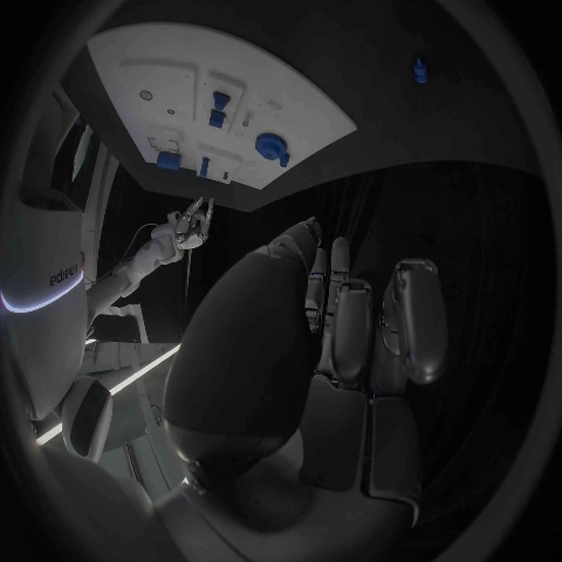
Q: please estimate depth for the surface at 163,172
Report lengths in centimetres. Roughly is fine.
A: It's about 41 cm away.
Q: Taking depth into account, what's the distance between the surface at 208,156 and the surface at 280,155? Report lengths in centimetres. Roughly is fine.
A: I'd say 17 cm.
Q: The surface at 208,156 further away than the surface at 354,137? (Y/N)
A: Y.
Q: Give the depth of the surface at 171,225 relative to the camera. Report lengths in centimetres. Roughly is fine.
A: Estimated at 44 cm.
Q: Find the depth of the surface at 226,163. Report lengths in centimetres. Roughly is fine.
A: Close to 32 cm.
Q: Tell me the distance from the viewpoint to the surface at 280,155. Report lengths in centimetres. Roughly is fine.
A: The camera is 27 cm from the surface at 280,155.
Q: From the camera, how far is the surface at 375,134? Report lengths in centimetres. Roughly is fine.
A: The surface at 375,134 sits about 18 cm away.
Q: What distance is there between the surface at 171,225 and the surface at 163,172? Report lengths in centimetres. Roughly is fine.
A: ~16 cm
